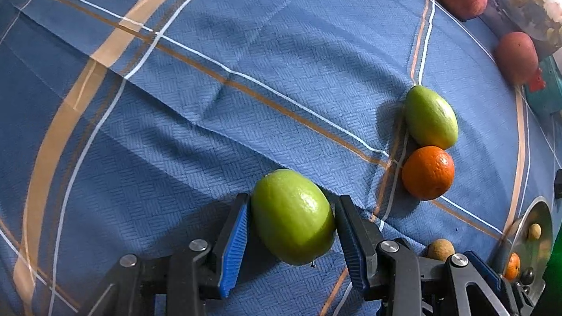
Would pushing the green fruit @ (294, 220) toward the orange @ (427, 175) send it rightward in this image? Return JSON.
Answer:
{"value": "yes"}
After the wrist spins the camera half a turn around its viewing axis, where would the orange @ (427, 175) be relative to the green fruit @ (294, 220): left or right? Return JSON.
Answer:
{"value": "left"}
